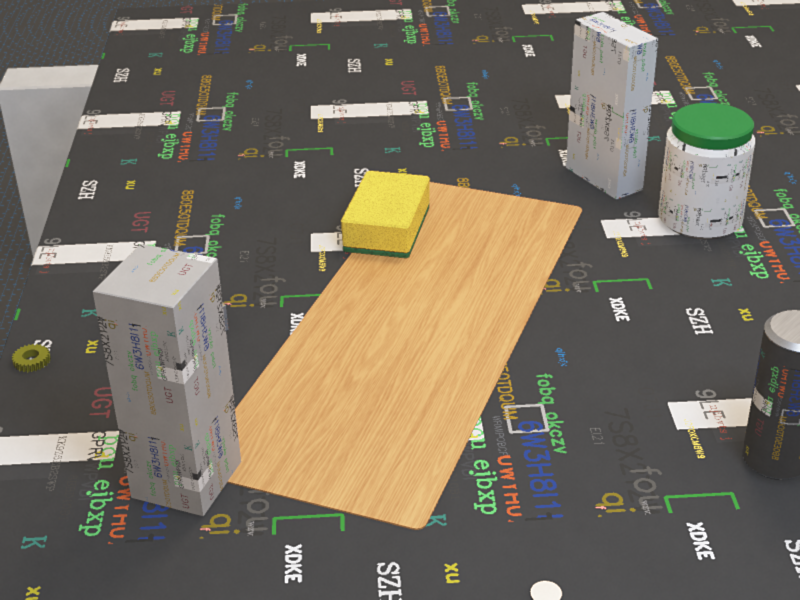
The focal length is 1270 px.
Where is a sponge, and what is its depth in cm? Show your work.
Position in the image: (386, 214)
Opposite edges: (346, 210), (424, 218)
Size in the image = sqrt((424 - 346)^2 + (218 - 210)^2) = 78 px
Actual size: about 8.4 cm
Distance = focal length * actual size / size in the image = 1270 * 8.4 / 78 = 136.8 cm
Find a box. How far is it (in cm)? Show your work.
Position in the image: (610, 103)
Opposite edges: (600, 189), (617, 19)
Size in the image = sqrt((617 - 600)^2 + (189 - 19)^2) = 171 px
Actual size: about 18.6 cm
Distance = focal length * actual size / size in the image = 1270 * 18.6 / 171 = 138.1 cm
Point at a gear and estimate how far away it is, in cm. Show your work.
Position in the image: (31, 363)
Opposite edges: (12, 358), (49, 358)
Size in the image = 49 - 12 = 37 px
Actual size: about 3.4 cm
Distance = focal length * actual size / size in the image = 1270 * 3.4 / 37 = 116.7 cm
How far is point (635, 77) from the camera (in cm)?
131.4
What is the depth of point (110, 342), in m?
0.92
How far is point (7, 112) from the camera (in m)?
2.55
